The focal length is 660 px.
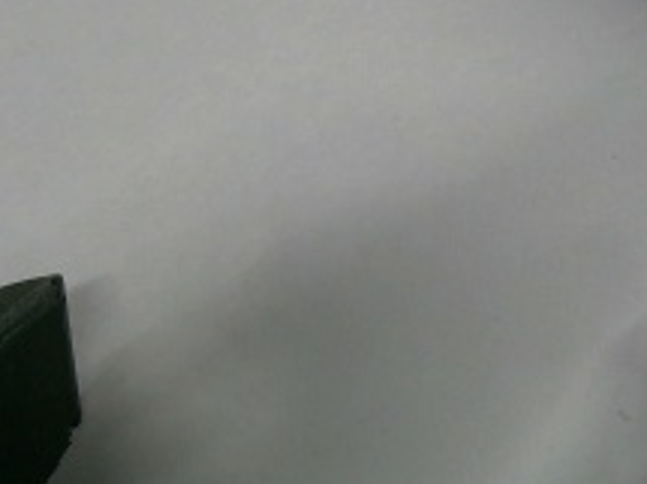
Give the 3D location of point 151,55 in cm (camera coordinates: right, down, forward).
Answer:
(-3.5, -3.8, 13.6)

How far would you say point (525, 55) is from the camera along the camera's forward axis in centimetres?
13.3

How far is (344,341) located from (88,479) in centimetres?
4.4

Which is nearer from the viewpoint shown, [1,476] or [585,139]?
[1,476]

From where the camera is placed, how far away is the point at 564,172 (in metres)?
0.121

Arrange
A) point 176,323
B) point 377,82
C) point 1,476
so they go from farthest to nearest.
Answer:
point 377,82 > point 176,323 > point 1,476

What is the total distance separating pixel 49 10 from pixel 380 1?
7.1 centimetres

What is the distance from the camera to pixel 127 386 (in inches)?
4.04

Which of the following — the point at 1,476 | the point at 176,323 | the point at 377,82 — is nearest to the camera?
the point at 1,476

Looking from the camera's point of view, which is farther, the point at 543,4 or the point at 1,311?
the point at 543,4

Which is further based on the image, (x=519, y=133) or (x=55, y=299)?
(x=519, y=133)

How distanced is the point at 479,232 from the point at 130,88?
0.075 m

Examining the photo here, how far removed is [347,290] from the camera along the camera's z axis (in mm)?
113

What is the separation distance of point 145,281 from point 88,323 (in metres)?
0.012

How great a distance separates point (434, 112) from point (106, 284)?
0.069 m

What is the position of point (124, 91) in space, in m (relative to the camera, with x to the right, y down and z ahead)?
(-0.040, -0.030, 0.133)

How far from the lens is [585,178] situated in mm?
121

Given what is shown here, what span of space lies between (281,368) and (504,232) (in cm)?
4.6

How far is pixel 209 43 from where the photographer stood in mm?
137

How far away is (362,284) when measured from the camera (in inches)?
4.45

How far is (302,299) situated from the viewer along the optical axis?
0.112m

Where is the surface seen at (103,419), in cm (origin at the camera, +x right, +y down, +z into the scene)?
(-3.1, 2.5, 9.3)

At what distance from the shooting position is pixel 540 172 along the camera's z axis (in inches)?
4.78
